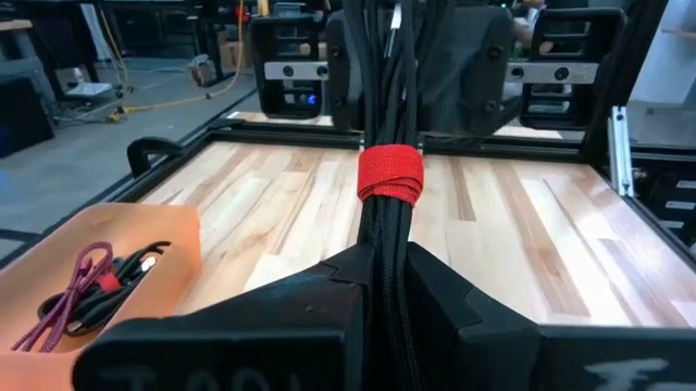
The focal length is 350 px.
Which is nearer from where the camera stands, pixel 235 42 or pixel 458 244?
pixel 458 244

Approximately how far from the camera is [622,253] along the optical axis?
0.426 m

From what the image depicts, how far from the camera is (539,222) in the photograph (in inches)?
18.95

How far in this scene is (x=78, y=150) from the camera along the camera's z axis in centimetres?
285.4

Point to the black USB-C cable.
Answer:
[136, 267]

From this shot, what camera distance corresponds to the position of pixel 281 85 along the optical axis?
0.210 m

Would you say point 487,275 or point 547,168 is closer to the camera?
point 487,275

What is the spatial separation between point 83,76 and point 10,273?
4799 millimetres

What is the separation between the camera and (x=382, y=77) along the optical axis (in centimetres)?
11.5

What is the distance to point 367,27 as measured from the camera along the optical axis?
0.115 metres

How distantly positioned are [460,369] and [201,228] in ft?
1.512

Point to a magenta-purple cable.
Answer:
[71, 293]

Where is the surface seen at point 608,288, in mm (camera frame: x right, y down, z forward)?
(277, 96, 376)

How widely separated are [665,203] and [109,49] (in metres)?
5.339

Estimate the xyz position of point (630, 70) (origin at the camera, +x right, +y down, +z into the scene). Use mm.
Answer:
(441, -204, 551)

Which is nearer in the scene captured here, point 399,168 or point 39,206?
point 399,168

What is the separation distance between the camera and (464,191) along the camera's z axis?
551mm

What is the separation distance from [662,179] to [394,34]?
2.441 feet

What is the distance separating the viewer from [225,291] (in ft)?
1.212
